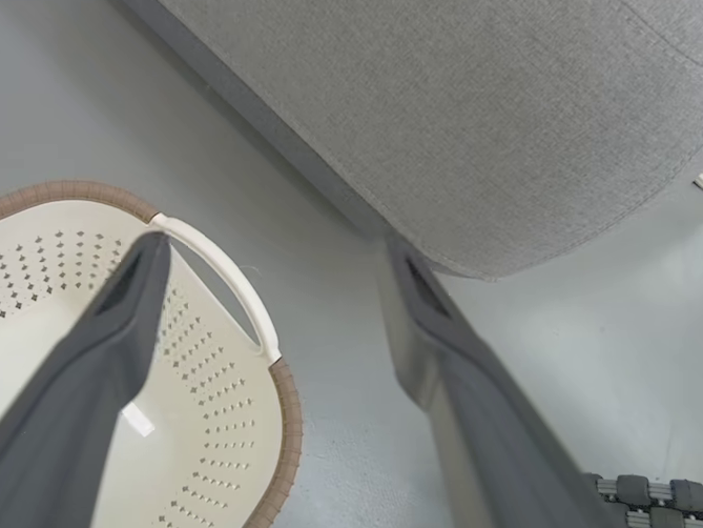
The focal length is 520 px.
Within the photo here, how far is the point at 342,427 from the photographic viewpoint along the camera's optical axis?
1.397ft

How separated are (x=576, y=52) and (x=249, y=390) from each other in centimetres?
24.9

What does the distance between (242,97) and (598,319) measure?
1.453 ft

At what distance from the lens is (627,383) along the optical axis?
0.59m

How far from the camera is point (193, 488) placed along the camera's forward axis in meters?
0.33

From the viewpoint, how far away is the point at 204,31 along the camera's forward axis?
1.194 ft

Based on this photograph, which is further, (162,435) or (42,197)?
(162,435)

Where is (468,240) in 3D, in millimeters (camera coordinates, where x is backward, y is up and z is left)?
(-361, 16, -76)

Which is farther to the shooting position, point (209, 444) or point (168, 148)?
point (168, 148)

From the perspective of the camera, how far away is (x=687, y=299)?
2.266 ft

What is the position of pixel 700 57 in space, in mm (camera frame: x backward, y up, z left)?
(-275, 102, -171)

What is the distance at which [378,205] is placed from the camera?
1.257 feet

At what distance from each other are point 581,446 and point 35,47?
24.29 inches

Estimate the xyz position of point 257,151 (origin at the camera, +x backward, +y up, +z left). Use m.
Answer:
(-0.471, 0.104, 0.086)

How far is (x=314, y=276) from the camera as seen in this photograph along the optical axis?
459 millimetres

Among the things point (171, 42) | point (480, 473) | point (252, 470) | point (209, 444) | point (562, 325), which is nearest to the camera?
point (480, 473)

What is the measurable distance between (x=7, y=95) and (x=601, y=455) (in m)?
0.62

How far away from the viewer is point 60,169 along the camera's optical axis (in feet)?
1.24

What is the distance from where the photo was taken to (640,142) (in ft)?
0.95

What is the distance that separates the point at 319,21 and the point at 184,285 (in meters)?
0.18

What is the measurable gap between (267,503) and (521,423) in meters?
0.21

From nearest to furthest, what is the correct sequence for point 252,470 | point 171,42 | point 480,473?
point 480,473 → point 252,470 → point 171,42
